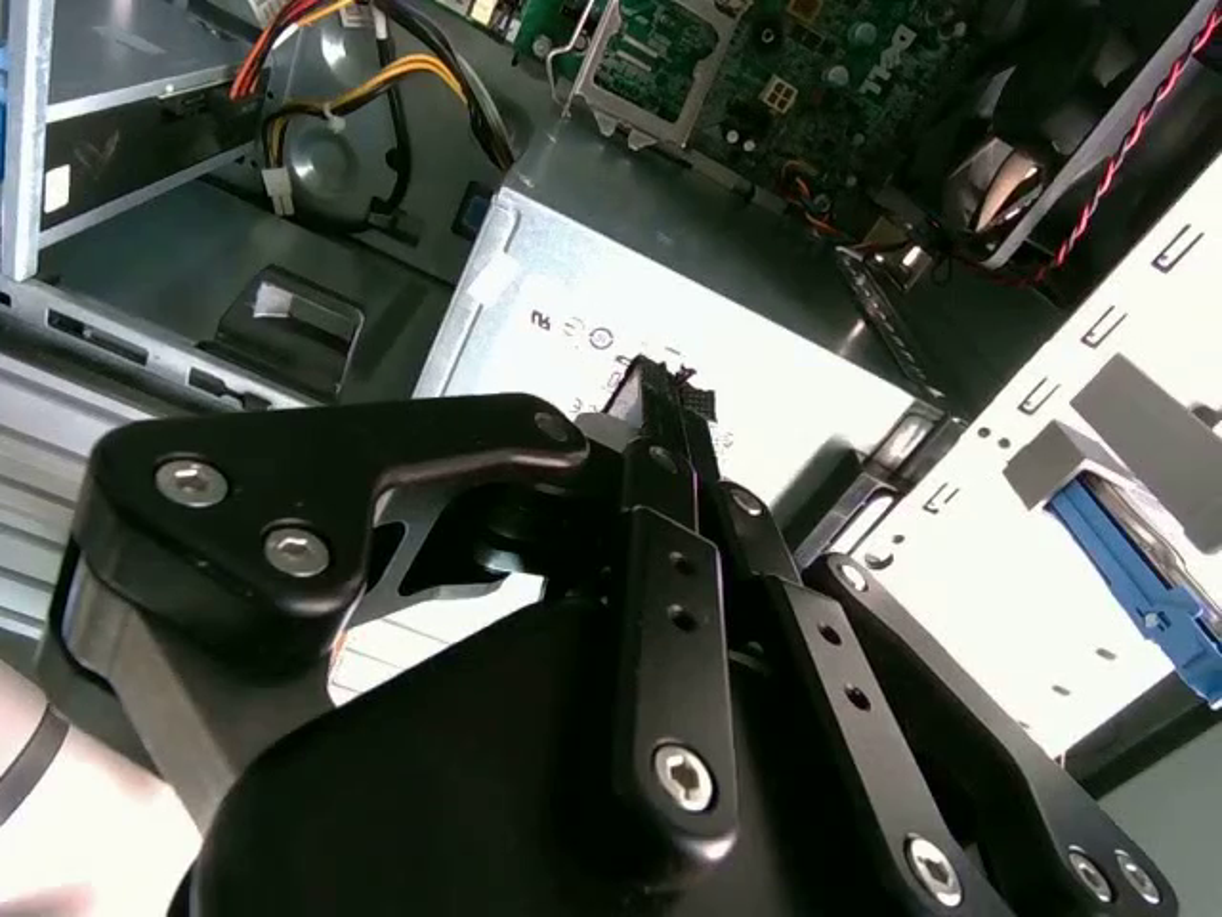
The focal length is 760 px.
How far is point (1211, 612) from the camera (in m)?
0.287
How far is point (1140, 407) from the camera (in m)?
0.314
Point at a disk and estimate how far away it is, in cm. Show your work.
Position in the image: (1146, 575)
Edge pixels: (1125, 610), (1183, 565)
Apparent size = sqrt((1183 - 1125)^2 + (610 - 565)^2) = 73 px
Physical size ≈ 3.0 cm
Depth = focal length * physical size / apparent size = 760 * 3.0 / 73 = 31.2 cm
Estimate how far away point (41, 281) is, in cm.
20.1
